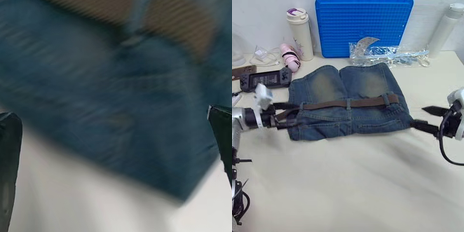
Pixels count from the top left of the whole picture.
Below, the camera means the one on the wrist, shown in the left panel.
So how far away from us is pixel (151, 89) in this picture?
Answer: 0.163 m
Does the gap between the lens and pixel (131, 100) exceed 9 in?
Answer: No
